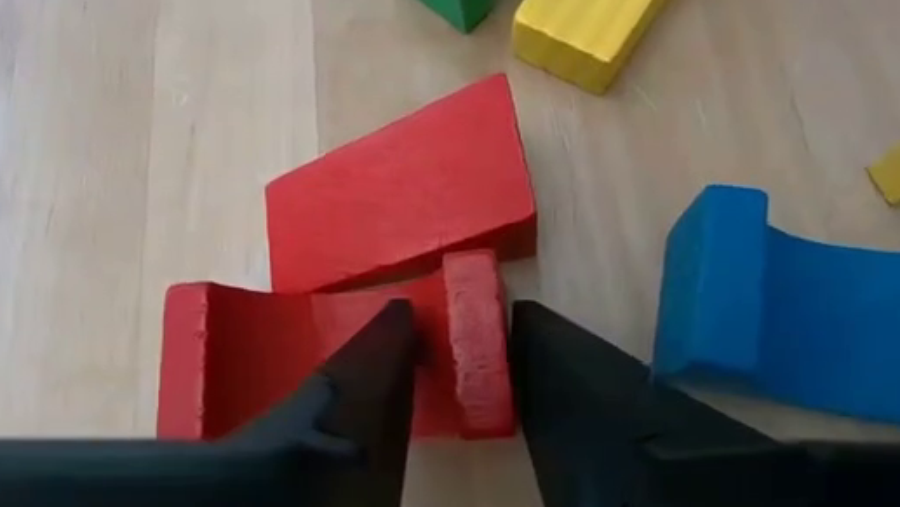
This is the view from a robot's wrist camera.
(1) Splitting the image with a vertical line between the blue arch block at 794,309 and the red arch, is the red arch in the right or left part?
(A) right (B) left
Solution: (B) left
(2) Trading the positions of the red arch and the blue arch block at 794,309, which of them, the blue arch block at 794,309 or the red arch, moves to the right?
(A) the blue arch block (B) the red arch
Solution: (B) the red arch
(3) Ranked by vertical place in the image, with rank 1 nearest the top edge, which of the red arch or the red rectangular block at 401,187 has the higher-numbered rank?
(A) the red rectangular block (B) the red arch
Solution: (B) the red arch
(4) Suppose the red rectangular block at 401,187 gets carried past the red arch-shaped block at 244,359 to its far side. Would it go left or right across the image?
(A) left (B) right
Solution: (A) left
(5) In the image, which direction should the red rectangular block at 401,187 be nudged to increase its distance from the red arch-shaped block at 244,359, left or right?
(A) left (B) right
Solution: (B) right
